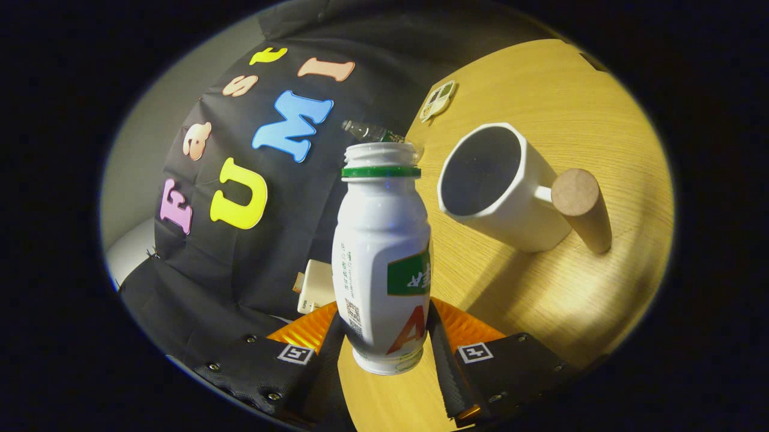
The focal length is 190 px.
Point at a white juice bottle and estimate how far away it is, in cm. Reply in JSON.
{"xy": [384, 258], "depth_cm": 8.2}
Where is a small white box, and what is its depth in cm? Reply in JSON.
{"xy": [316, 287], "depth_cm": 46.1}
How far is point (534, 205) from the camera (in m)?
0.081
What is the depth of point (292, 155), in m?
0.696
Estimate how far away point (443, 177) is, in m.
0.141
